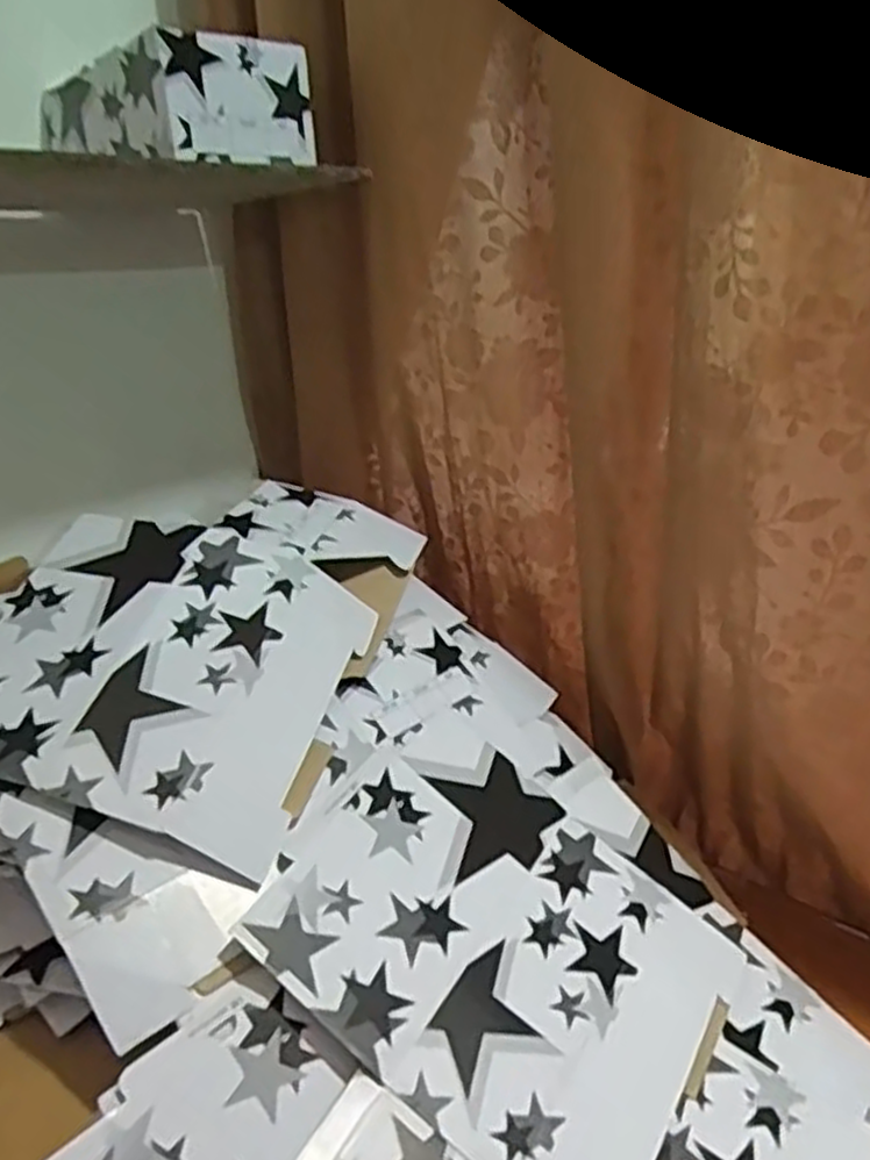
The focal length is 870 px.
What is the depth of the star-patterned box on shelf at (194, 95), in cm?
84.7
